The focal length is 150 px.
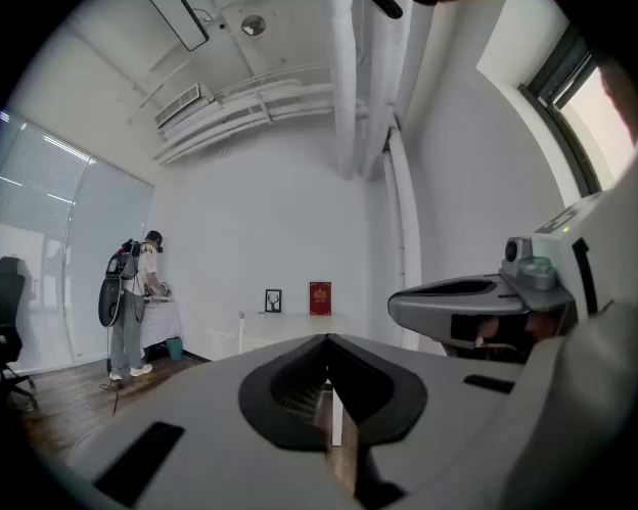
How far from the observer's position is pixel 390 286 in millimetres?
1163

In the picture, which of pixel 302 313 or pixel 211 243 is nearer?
pixel 302 313

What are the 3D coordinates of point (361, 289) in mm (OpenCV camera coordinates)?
(340, 280, 1199)

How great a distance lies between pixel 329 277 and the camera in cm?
125.2

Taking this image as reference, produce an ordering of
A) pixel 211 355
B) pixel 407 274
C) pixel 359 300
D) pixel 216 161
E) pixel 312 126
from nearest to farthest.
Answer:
pixel 407 274 → pixel 359 300 → pixel 211 355 → pixel 312 126 → pixel 216 161

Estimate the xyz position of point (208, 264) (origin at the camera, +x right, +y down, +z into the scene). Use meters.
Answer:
(-1.196, 0.099, 1.470)

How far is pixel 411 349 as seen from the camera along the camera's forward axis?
0.641 metres

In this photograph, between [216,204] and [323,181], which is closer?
[323,181]

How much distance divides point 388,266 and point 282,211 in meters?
1.051

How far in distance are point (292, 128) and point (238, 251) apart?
1.573 m

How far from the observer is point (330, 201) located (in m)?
1.337

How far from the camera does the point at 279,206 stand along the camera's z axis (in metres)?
1.409

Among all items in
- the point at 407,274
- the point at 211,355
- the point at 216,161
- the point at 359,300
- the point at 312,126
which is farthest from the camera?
the point at 216,161

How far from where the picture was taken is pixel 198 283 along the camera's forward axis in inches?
57.54

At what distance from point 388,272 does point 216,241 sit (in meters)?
1.708

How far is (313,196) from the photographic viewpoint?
4.495 feet

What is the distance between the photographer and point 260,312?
1.279m

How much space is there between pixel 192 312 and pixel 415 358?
2.116 m

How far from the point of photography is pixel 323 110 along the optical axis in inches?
47.61

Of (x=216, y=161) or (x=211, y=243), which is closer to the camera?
(x=211, y=243)

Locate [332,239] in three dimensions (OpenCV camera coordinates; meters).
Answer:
(0.116, -0.129, 1.290)

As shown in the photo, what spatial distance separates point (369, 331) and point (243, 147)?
96.75 inches

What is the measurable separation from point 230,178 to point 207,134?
66.8 centimetres
